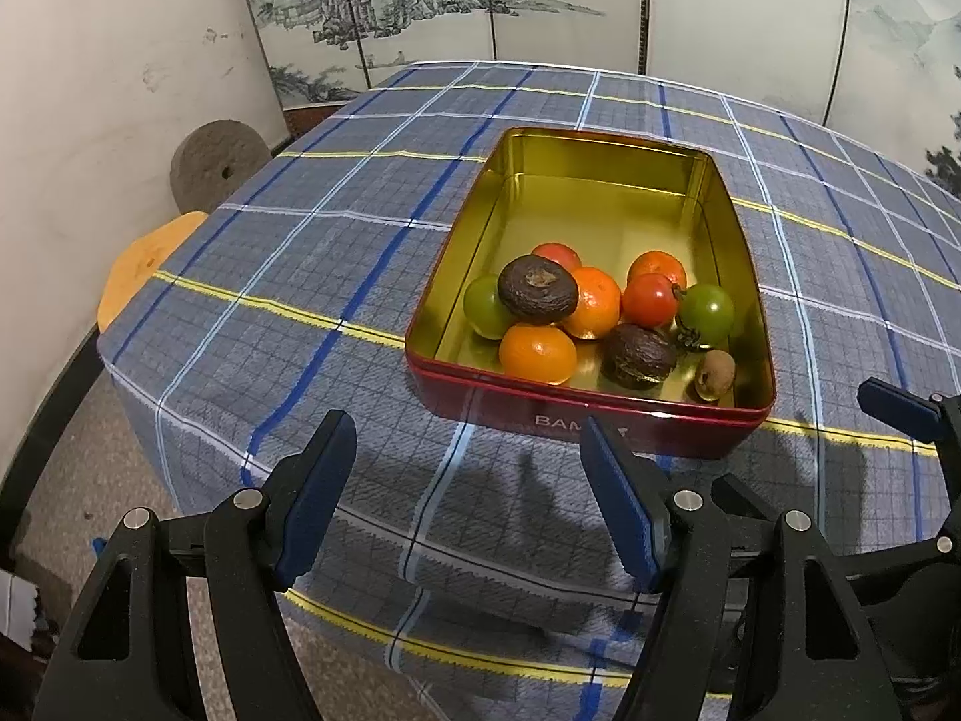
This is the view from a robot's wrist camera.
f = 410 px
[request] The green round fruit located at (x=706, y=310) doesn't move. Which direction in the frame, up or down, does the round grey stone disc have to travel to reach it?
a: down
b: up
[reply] a
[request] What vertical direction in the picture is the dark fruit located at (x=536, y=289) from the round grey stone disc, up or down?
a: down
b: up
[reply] a
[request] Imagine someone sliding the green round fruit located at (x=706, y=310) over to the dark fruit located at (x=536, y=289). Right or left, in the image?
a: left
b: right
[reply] a
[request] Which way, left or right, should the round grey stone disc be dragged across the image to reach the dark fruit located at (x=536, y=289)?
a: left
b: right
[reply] b
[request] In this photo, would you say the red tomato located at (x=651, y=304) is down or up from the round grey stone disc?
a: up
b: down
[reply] b
